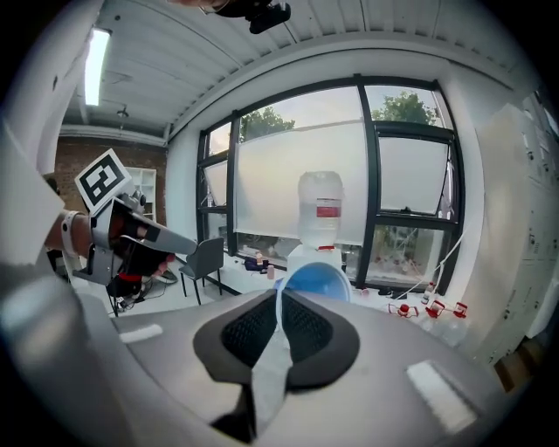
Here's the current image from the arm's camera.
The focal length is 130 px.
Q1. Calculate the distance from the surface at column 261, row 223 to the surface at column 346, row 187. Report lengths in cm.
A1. 103

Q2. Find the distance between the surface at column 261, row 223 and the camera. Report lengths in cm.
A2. 162

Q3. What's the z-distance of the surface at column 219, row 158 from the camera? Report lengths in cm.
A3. 177

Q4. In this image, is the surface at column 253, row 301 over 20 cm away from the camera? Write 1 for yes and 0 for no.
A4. 0

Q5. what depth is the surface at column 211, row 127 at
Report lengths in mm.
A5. 1880

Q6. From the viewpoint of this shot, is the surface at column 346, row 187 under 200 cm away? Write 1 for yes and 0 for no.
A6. 1

